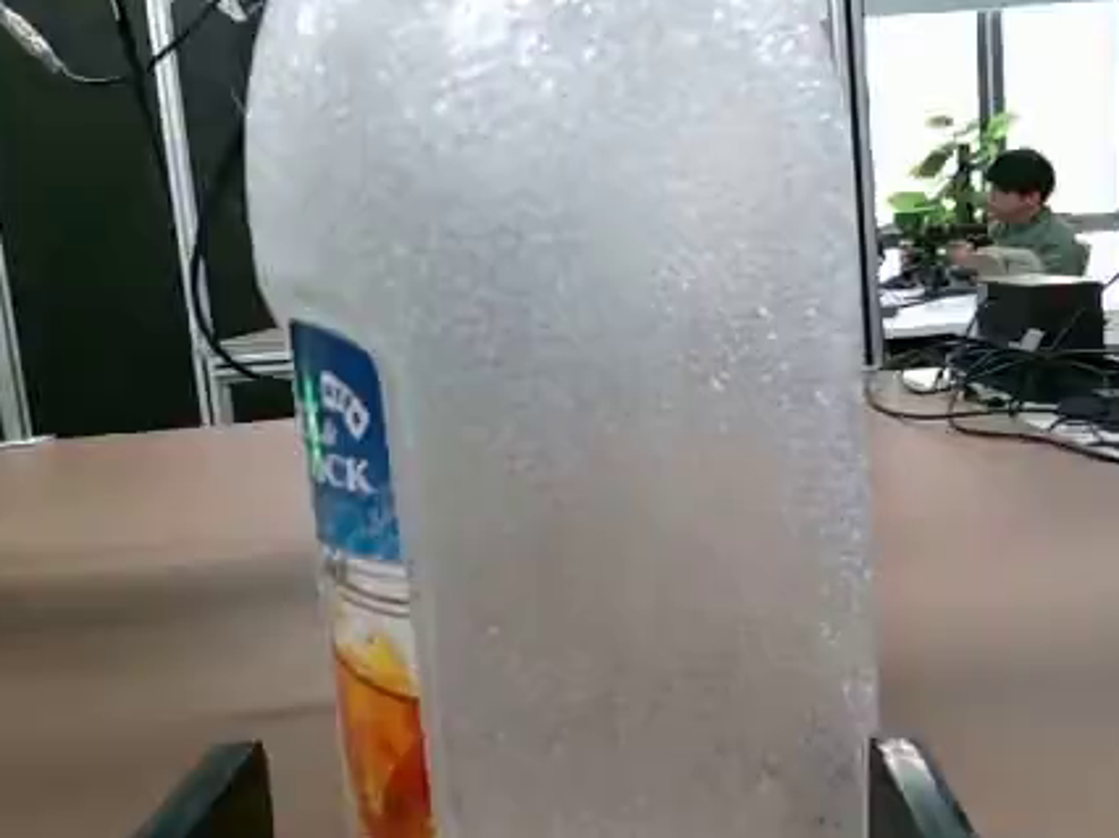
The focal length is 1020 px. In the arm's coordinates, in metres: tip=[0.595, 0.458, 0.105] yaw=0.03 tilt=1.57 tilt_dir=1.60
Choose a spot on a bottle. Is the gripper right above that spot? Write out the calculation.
Bottle: pixel (581, 421)
Spot straight below the gripper: below the image
Offset right in the image ≈ 0.007 m
Offset up in the image ≈ -0.034 m (measured in the arm's xy plane; from this camera angle, the point appears above the landing spot)
Image right, in the arm's axes = (cos(yaw), sin(yaw)) = (cos(0.03), sin(0.03)) = (1.000, 0.030)
Image up, in the arm's axes = (-sin(yaw), cos(yaw)) = (-0.030, 1.000)
Move = offset right × image right + offset up × image up = 0.007 × (1.000, 0.030) + (-0.034) × (-0.030, 1.000) = (0.008, -0.034) m
New position = tip + move = (0.595, 0.458) + (0.008, -0.034) = (0.603, 0.424) m
Distance to move = √(0.008² + (-0.034)²) = 0.035 m
Lined up (within 0.02 m)? 0.035 ≥ 0.02, so no
